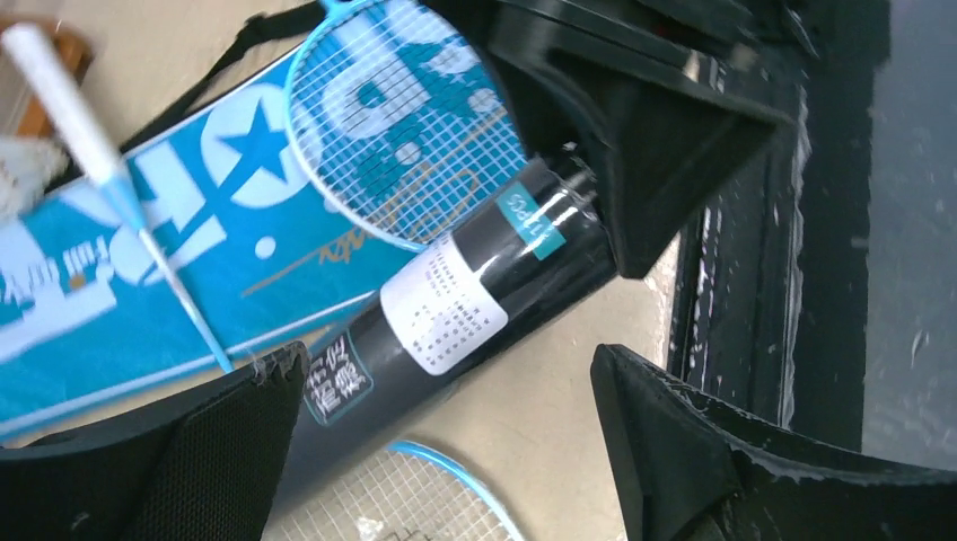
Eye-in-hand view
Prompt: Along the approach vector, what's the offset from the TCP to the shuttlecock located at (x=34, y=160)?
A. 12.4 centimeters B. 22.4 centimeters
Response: B

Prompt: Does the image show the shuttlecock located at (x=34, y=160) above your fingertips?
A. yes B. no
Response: A

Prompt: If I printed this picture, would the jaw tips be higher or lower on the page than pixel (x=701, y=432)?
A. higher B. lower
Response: A

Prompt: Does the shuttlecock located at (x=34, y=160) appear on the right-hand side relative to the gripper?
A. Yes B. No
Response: B

